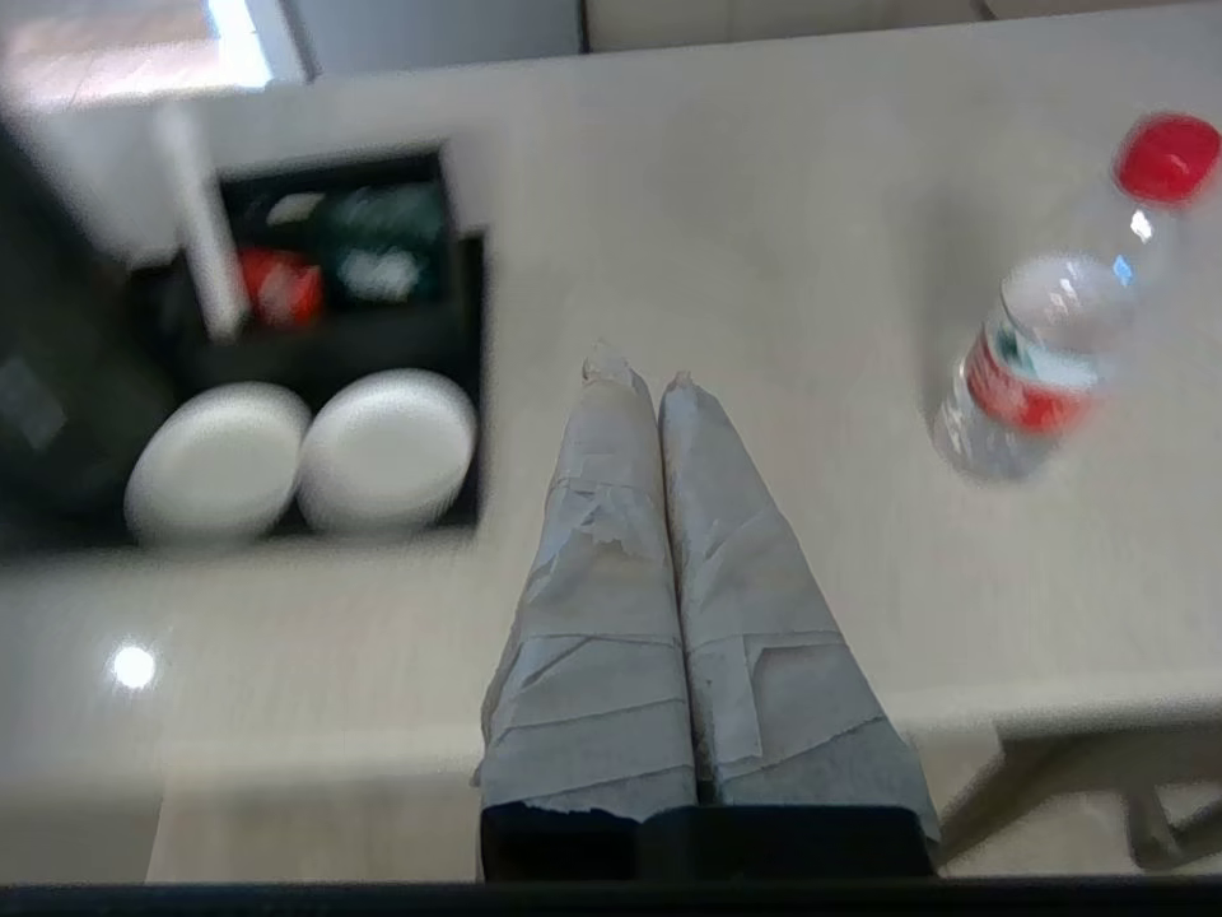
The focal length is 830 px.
(1) Could you tell me whether the bottle at (1035, 367) would fit into a gap 40 millimeters wide?
Solution: nope
(2) What is the maximum extent of the bottle at (1035, 367)? Tell me briefly.
Solution: Roughly 199 millimeters at its longest.
